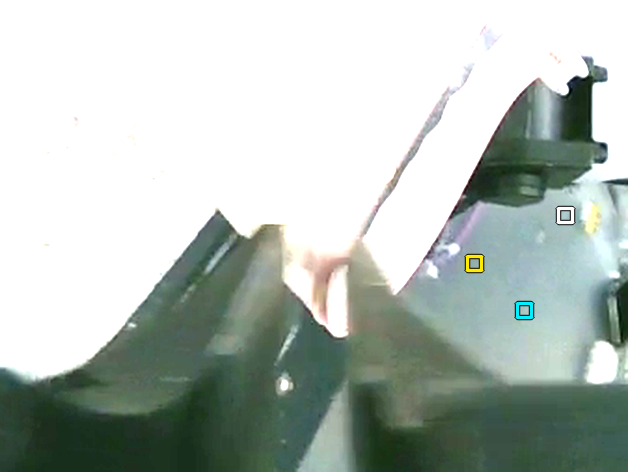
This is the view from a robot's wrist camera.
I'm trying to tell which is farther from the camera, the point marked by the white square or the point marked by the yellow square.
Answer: The point marked by the white square.
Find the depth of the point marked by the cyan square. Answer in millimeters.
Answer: 684 millimeters.
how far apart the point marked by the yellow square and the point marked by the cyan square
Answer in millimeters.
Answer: 109 millimeters.
